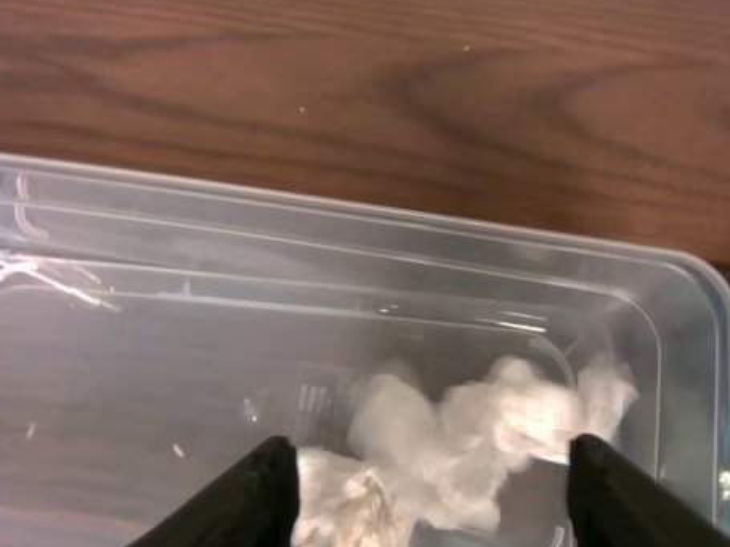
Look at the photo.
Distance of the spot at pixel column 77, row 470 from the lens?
About 0.248 metres.
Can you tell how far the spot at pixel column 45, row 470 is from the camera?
About 0.250 metres.
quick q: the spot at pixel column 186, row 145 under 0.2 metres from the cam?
No.
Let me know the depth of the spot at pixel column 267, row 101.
About 0.307 metres.
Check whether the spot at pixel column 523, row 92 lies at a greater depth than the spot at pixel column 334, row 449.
Yes.
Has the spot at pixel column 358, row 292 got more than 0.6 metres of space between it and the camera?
No.
